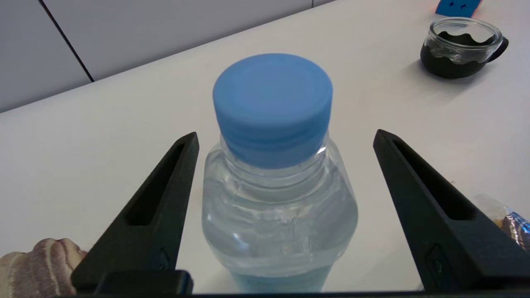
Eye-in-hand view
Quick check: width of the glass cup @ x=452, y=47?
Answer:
Approx. 0.095 m
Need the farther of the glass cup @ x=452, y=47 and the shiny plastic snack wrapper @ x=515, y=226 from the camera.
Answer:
The glass cup
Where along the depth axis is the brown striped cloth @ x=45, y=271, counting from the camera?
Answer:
Approx. 0.173 m
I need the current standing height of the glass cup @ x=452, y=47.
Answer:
Approx. 0.048 m
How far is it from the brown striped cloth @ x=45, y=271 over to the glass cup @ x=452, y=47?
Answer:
Approx. 0.439 m
